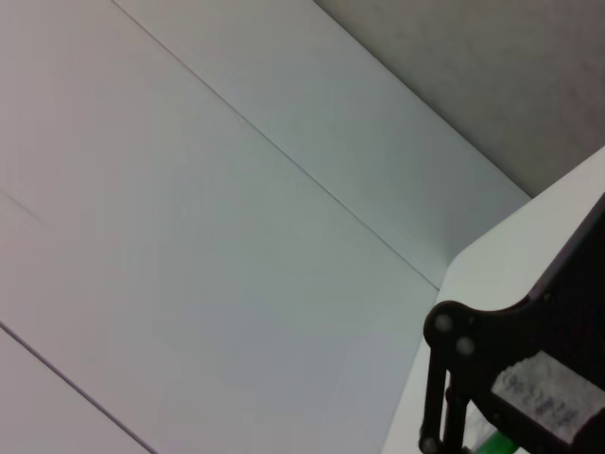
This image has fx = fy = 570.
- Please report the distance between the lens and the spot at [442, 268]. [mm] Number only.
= 657
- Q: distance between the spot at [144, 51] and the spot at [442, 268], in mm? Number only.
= 398
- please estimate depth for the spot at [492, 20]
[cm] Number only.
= 68.0
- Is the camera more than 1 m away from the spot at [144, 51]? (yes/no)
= no
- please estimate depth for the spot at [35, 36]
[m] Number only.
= 0.532
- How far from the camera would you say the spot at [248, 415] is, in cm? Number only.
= 46.3
